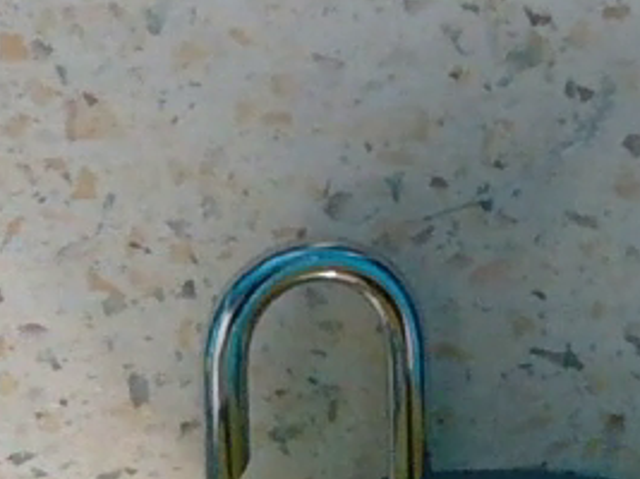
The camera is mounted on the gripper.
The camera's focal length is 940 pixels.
### Please report the distance between the lens and the point at 20,382. Tell me briefly.
The z-distance from the camera to the point at 20,382 is 99 millimetres.

### So how far away from us is the point at 97,89 in this picture? Tell me briefly.
The distance from the camera to the point at 97,89 is 95 millimetres.

### Give me the range from the camera to the point at 190,228. Tell me briefly.
The point at 190,228 sits 96 millimetres from the camera.

### How far does the point at 562,171 lie from the point of view of this shot? Tell me briefly.
The distance between the lens and the point at 562,171 is 91 millimetres.

### Let me know the depth of the point at 564,3. Tell me briefly.
The range from the camera to the point at 564,3 is 89 millimetres.

